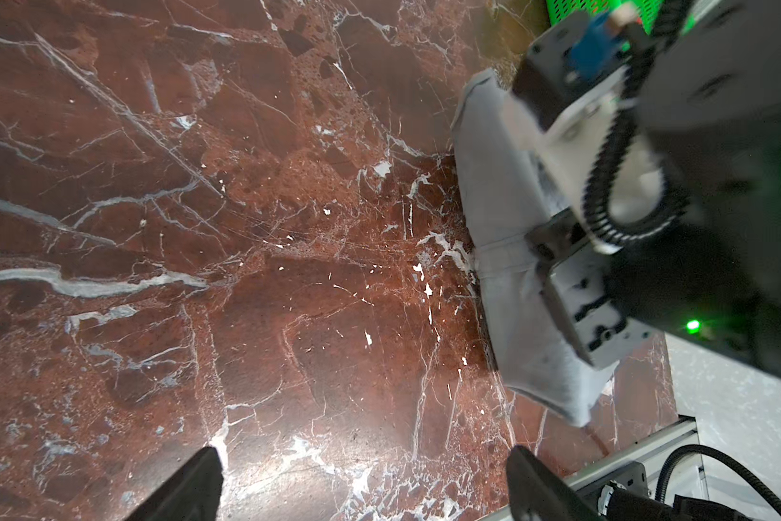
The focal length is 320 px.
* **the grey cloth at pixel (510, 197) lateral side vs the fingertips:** Right
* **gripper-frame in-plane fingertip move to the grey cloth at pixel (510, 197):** 130 mm to the right, 25 mm up
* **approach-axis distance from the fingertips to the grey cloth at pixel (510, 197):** 216 mm
